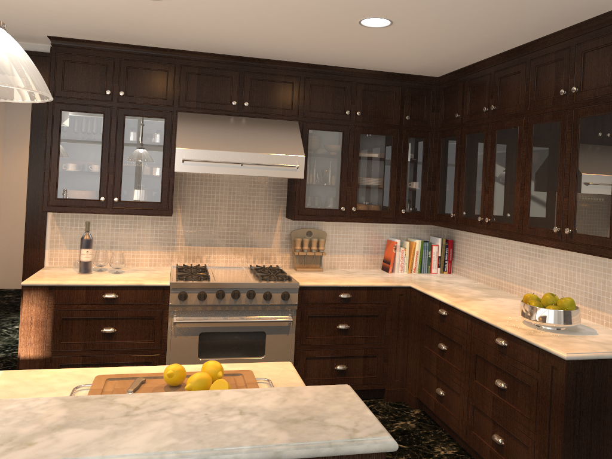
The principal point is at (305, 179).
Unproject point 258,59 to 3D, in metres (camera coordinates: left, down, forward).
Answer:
(0.37, -0.93, 4.10)

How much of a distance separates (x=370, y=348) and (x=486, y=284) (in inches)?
41.2

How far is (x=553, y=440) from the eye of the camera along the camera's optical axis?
2.52 metres

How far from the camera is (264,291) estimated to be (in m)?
3.77

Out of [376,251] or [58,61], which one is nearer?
[58,61]

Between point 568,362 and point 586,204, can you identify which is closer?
point 568,362

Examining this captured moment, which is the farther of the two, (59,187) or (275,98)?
(275,98)

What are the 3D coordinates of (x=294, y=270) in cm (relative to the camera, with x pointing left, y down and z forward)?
(10, 76, 440)

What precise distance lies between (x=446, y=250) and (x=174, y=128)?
2.53m

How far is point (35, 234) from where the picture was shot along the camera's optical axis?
4.02 metres

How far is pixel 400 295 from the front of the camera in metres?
4.07

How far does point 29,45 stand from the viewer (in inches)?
158

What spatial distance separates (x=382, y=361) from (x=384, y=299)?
1.57ft

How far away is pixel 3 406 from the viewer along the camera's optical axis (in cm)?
121

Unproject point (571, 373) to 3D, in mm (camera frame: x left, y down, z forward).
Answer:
(-1238, 902, 2458)

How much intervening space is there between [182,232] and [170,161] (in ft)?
2.11

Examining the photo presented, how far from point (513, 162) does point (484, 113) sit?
51 cm

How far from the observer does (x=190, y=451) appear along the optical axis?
1.05 meters

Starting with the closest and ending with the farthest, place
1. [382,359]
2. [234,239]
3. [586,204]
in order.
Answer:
[586,204] < [382,359] < [234,239]

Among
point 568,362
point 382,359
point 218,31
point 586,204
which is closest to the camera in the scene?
point 568,362

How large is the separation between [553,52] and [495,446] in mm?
2287

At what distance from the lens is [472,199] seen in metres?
3.88

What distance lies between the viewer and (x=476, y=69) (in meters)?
3.92
